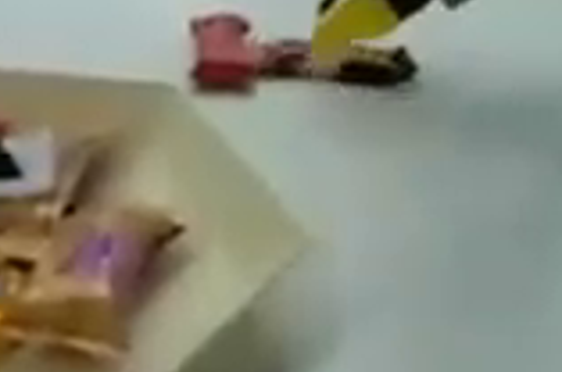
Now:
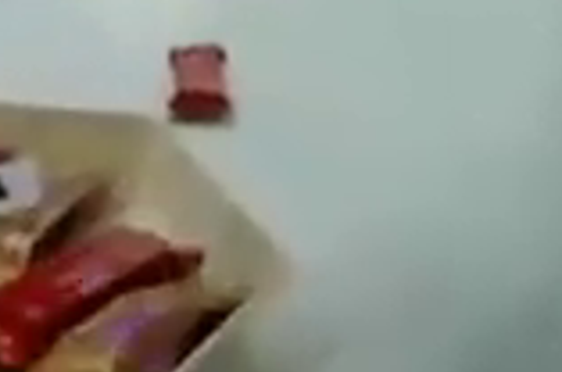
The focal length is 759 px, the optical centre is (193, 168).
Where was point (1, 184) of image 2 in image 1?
[14, 161]
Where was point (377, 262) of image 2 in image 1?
[396, 238]
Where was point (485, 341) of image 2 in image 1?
[503, 320]
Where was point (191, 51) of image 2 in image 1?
[213, 21]
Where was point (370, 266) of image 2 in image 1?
[389, 241]
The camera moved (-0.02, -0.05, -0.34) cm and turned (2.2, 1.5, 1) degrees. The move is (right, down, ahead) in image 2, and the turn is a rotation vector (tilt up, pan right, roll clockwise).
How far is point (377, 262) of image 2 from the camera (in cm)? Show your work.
Match in image 1: (396, 238)
Lens distortion: too large to triangulate
Depth ~ 30.2 cm
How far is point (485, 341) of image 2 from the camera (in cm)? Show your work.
Match in image 1: (503, 320)
Lens distortion: too large to triangulate
Depth ~ 26.2 cm
